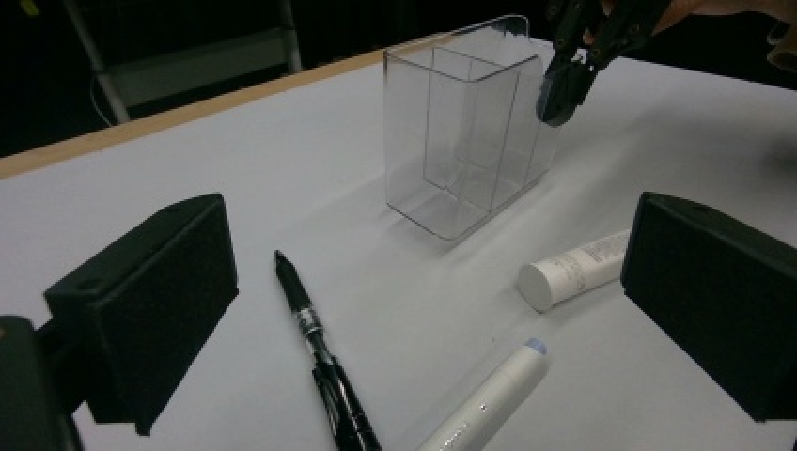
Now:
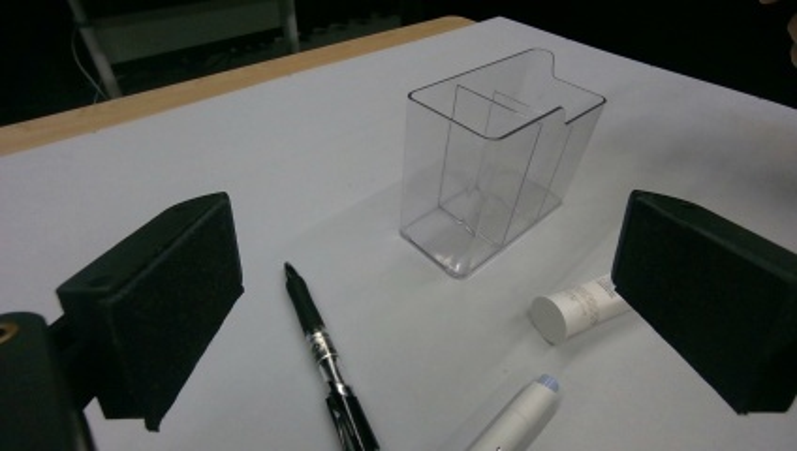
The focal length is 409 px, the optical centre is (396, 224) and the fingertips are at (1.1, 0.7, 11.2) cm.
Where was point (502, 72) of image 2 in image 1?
[480, 38]
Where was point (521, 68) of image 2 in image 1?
[498, 35]
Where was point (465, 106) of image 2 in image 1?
[444, 60]
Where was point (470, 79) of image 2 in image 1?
[448, 42]
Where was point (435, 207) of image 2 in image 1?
[419, 179]
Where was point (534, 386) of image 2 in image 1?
[522, 349]
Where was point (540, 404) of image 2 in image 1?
[527, 366]
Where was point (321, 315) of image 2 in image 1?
[309, 295]
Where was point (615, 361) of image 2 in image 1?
[605, 326]
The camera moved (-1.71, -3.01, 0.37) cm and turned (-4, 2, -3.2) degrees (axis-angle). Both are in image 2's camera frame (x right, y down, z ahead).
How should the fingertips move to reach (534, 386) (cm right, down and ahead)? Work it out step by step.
Match in image 1: (522, 349)
Lens distortion: small
Without the rotation = (522, 349) rotated by (4, -2, 3.2) degrees = (498, 324)
Shift in y = 324 - 386 = -62 px
Pixels from centre = 324 - 224 = 100 px
Depth = (focal length * move down - pixels from centre * move ahead) / shift = (409 * (-3.01) - 100 * 0.37) / (-62) = (-1231.09 - 37) / (-62) = -1268.09 / (-62) = 20.5 cm
Right of the camera = (x - centre x) * depth / focal length = (534 - 396) * 20.5 / 409 = 6.9 cm
Down from the camera = (y - centre y) * depth / focal length = (386 - 224) * 20.5 / 409 = 8.1 cm
Offset = (right, down, depth) - fingertips = (6.9, 8.1, 20.5) - (1.1, 0.7, 11.2) = (5.8, 7.4, 9.3) cm
Between the fingers? no
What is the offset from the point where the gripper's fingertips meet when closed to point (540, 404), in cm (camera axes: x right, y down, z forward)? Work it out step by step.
Match in image 1: (527, 366)
Lens distortion: small
Without the rotation = (527, 366) rotated by (4, -2, 3.2) degrees = (502, 340)
Shift in y = 340 - 404 = -64 px
Pixels from centre = 340 - 224 = 116 px
Depth = (focal length * move down - pixels from centre * move ahead) / shift = (409 * (-3.01) - 116 * 0.37) / (-64) = (-1231.09 - 42.92) / (-64) = -1274.01 / (-64) = 19.9 cm
Right of the camera = (x - centre x) * depth / focal length = (540 - 396) * 19.9 / 409 = 7.0 cm
Down from the camera = (y - centre y) * depth / focal length = (404 - 224) * 19.9 / 409 = 8.8 cm
Offset = (right, down, depth) - fingertips = (7.0, 8.8, 19.9) - (1.1, 0.7, 11.2) = (5.9, 8.1, 8.7) cm
Between the fingers? no
